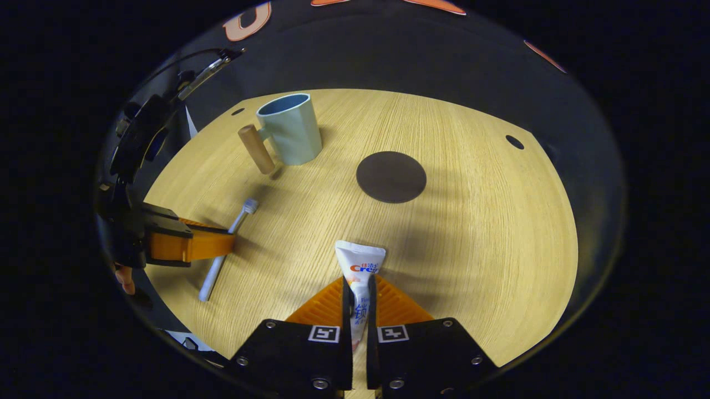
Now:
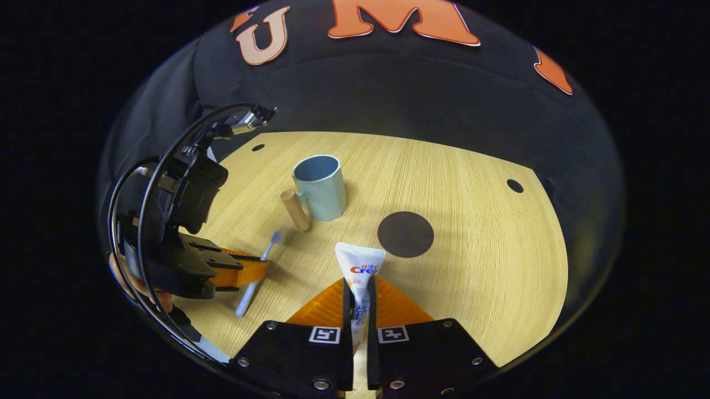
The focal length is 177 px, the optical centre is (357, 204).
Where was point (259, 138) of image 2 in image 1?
[240, 104]
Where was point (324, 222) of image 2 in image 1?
[294, 166]
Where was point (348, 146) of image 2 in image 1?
[329, 98]
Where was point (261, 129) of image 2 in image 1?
[243, 96]
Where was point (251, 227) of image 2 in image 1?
[217, 186]
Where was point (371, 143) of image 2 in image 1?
[355, 94]
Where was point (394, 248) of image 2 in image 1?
[377, 192]
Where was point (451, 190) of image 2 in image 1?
[445, 136]
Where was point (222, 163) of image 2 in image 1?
[201, 130]
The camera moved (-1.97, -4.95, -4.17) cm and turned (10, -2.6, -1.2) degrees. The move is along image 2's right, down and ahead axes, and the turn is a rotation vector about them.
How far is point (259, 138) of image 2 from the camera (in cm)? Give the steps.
Same point in image 1: (240, 104)
Lens distortion: too large to triangulate
Depth ≈ 55.2 cm
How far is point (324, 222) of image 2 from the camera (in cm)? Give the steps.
Same point in image 1: (294, 166)
Lens distortion: too large to triangulate
Depth ≈ 26.6 cm
